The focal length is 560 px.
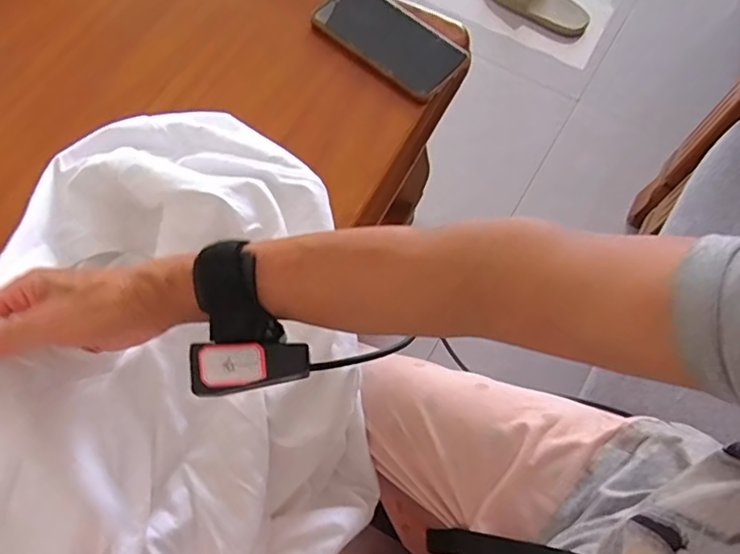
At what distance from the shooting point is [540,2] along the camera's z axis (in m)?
1.203

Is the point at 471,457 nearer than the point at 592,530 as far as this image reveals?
No

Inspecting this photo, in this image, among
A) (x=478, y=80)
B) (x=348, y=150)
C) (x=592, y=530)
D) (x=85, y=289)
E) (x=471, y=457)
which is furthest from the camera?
(x=478, y=80)

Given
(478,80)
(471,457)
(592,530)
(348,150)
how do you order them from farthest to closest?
(478,80) → (348,150) → (471,457) → (592,530)

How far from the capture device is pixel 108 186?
473mm

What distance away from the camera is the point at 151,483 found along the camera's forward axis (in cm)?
41.5

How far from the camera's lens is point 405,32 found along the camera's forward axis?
62.3 cm

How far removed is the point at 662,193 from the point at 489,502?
0.670 meters

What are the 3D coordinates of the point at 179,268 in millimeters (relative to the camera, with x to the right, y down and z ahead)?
(-109, -4, 314)

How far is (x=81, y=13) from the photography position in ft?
2.027

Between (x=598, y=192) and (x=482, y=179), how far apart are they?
9.36 inches

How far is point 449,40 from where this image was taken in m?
0.611

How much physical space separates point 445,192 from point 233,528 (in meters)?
1.008

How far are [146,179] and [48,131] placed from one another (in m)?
0.221

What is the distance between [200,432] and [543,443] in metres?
0.280

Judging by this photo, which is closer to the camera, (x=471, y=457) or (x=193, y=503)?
(x=193, y=503)

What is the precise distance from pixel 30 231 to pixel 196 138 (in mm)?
166

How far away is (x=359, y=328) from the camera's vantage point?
1.047 ft

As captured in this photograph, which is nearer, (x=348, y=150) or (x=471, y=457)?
(x=471, y=457)

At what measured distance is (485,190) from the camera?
1.288m

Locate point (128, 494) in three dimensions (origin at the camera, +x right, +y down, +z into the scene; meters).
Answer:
(-0.184, 0.166, 0.406)

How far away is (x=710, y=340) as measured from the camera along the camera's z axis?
0.660ft

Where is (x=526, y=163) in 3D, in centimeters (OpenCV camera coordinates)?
(32.7, -23.8, 121.9)
